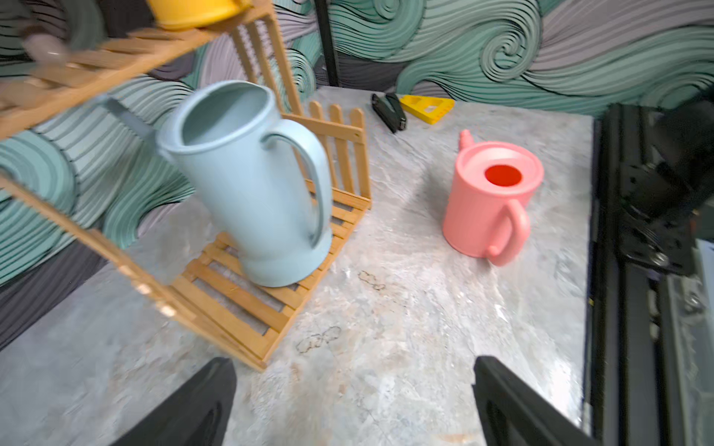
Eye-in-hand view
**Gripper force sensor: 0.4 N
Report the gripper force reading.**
The gripper force reading is 0.4 N.

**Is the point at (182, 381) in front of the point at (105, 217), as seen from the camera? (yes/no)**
yes

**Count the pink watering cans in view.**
There is one pink watering can.

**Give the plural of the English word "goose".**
Geese

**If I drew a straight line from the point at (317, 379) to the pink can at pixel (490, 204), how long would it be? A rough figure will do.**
Estimated: 278 millimeters.

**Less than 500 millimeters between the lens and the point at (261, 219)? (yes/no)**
yes

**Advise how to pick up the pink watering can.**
Grip it gently by its handle.

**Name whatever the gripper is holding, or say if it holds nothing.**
Nothing.

